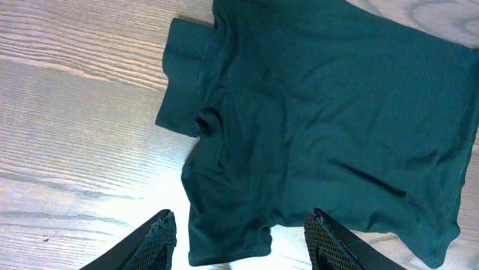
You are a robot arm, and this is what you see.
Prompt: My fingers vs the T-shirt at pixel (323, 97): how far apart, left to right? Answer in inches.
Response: 6.0 inches to the right

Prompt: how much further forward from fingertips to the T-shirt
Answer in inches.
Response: about 14.3 inches

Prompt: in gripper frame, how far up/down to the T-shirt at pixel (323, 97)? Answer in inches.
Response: 2.5 inches down

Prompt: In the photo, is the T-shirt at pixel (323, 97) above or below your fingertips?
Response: above

